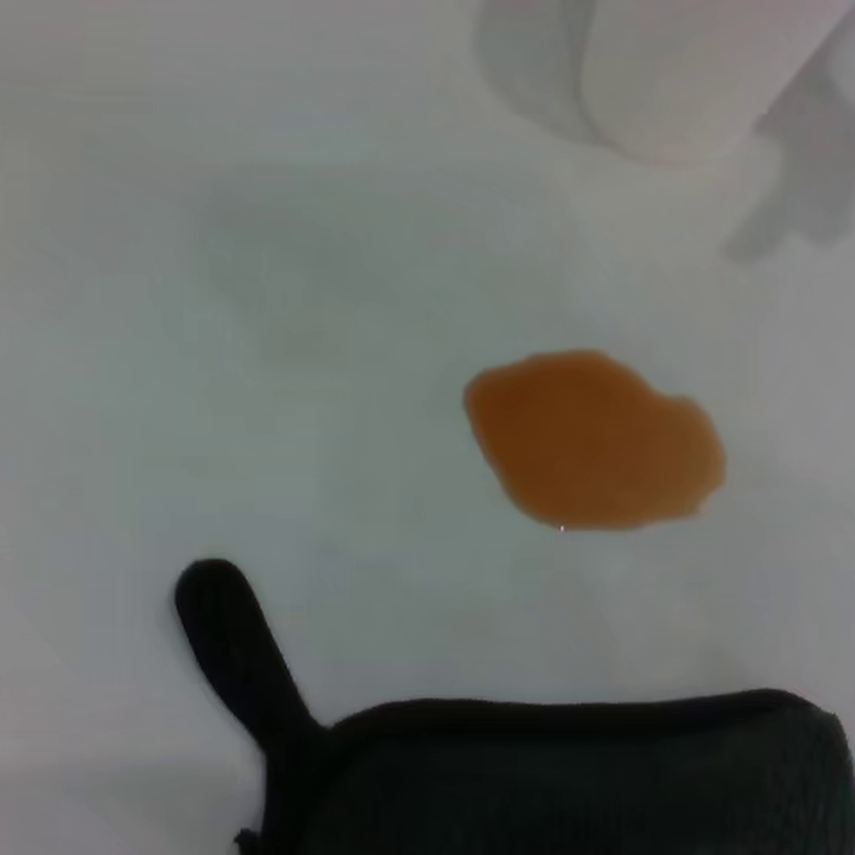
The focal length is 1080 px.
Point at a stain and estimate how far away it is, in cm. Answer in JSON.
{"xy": [586, 446], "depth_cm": 26.5}
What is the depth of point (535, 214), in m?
0.298
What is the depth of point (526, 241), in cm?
29.3
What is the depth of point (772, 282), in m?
0.296
